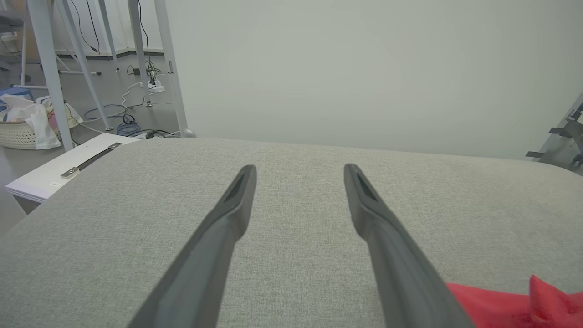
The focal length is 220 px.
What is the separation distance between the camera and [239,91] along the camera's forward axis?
2.120 feet

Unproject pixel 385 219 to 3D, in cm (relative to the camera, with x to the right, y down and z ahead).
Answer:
(3.2, 2.1, 7.4)

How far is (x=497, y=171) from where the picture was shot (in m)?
0.44

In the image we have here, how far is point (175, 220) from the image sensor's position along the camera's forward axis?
278 mm

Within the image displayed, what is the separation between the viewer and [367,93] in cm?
62.8

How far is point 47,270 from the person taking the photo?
0.706 feet

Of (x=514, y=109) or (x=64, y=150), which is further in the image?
(x=64, y=150)

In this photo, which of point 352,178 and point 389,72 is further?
point 389,72

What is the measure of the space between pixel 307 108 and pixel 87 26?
3325 mm

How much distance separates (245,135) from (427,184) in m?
0.54

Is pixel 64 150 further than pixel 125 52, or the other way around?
pixel 125 52

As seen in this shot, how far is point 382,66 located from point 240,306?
2.005 feet

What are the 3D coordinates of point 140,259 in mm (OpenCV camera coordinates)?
(-160, 111, 232)

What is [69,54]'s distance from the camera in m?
2.28

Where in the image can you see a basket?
(23, 129)

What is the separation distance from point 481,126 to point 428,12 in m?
0.40

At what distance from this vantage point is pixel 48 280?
207 mm

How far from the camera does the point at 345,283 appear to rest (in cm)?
22.6
